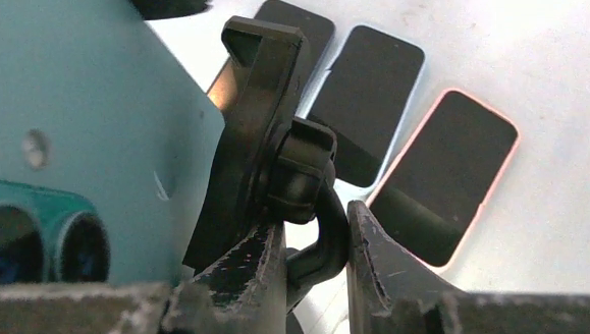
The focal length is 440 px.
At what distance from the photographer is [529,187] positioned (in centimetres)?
34.4

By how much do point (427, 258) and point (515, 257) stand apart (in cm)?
7.2

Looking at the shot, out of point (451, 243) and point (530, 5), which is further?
point (530, 5)

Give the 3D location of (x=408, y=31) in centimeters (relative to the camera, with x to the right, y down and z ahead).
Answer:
(10.5, -12.6, 39.8)

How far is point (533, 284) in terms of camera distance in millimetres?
315

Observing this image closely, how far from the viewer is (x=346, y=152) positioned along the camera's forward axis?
1.108 ft

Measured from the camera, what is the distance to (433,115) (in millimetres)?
353

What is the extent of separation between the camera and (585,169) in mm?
353

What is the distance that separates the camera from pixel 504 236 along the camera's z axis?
0.33 m

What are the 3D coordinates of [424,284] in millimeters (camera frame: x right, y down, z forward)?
(24, 22, 79)

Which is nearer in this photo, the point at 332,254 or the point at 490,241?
the point at 332,254

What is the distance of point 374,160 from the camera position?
0.34 metres

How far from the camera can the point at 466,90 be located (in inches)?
14.83

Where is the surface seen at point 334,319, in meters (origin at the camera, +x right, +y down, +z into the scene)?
(0.028, 0.104, 0.301)

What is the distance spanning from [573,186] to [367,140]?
0.579 feet

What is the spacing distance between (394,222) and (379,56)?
146mm

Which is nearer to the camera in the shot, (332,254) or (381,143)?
(332,254)

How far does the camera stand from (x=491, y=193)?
13.03 inches

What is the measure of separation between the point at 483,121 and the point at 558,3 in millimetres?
183

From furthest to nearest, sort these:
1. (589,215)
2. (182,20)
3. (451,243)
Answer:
(182,20) → (589,215) → (451,243)

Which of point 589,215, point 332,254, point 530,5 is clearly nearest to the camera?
point 332,254

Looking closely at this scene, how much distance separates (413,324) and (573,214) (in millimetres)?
361

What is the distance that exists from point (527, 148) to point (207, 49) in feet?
0.93
